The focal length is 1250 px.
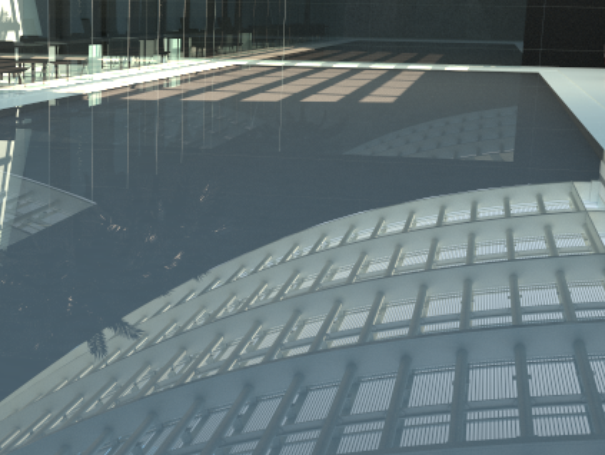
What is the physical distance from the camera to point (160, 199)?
10.4 m

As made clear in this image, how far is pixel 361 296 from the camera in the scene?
7025 mm

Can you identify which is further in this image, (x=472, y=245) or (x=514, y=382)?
(x=472, y=245)

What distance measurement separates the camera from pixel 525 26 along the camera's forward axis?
3919 centimetres

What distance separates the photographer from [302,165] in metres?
13.1

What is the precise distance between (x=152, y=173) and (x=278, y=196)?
1.78 metres

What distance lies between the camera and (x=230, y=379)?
531cm

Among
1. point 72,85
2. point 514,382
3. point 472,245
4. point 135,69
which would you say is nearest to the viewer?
point 514,382

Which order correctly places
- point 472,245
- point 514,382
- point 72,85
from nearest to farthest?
point 514,382 < point 472,245 < point 72,85

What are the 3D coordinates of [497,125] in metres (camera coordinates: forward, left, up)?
(18.57, -2.76, 1.44)

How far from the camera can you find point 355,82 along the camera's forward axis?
2914cm

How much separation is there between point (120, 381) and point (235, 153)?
8.85 meters

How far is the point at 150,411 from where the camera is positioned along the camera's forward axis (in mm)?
4829

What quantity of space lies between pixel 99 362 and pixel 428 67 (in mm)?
32740

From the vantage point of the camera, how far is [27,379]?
5165mm

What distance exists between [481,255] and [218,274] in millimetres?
1911

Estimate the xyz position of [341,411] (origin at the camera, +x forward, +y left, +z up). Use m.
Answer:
(4.95, -0.15, -0.73)

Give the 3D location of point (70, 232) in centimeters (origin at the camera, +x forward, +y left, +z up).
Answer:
(870, 163, -3)

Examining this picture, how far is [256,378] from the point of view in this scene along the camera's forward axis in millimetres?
5352

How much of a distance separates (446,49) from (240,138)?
23498mm

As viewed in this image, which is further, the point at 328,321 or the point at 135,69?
the point at 135,69

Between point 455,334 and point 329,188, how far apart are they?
17.2 feet

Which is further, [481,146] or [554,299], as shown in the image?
[481,146]
